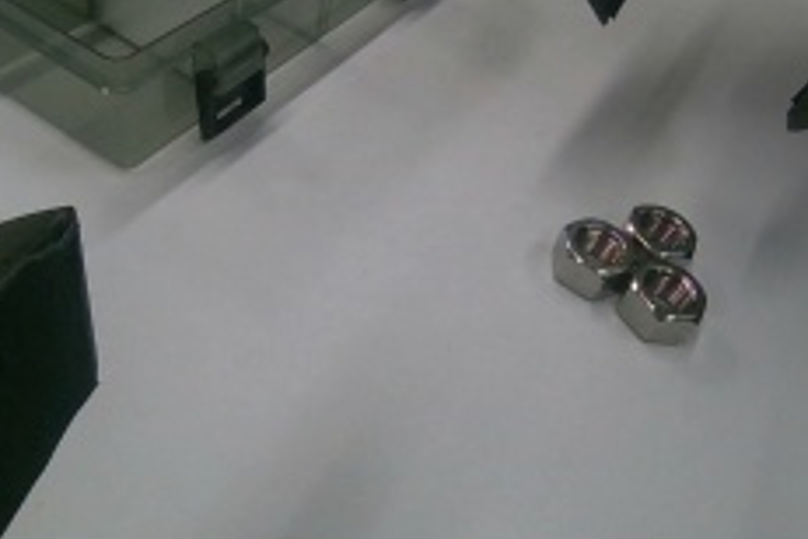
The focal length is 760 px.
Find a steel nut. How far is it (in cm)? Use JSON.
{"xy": [662, 306], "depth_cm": 20.7}
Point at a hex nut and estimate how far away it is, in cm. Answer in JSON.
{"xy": [662, 232], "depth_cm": 22.9}
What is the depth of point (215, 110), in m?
0.23
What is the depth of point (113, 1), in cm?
25.4
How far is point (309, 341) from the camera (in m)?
0.20
